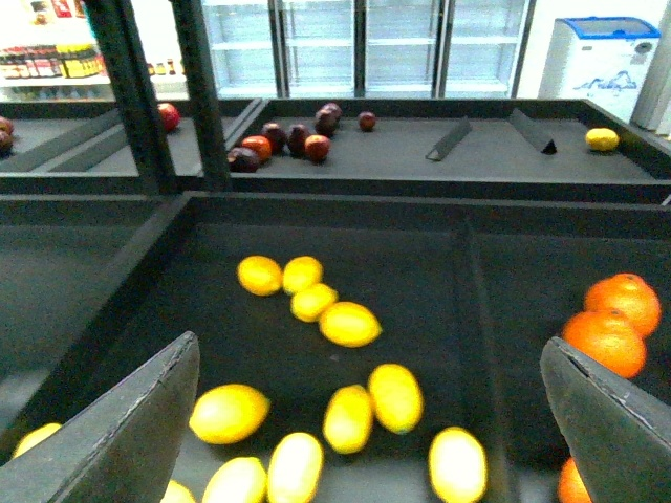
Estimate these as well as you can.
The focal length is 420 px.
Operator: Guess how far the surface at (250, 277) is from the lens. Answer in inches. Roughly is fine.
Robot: About 29 in
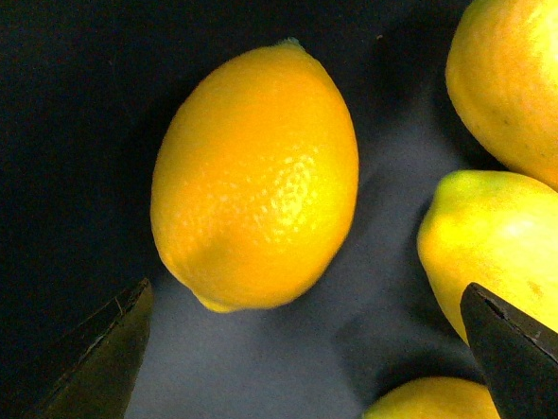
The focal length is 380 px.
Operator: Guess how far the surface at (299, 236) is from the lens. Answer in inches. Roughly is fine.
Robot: About 4 in
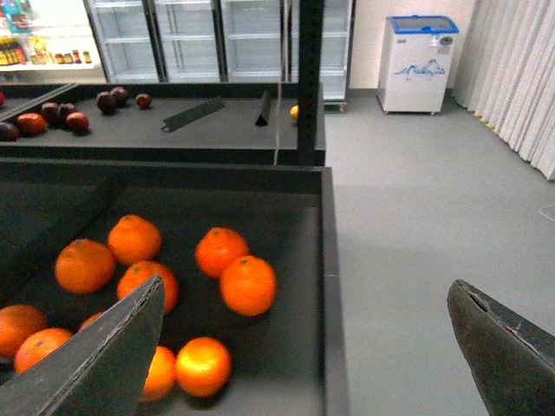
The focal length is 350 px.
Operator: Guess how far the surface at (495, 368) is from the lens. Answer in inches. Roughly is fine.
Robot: About 3 in
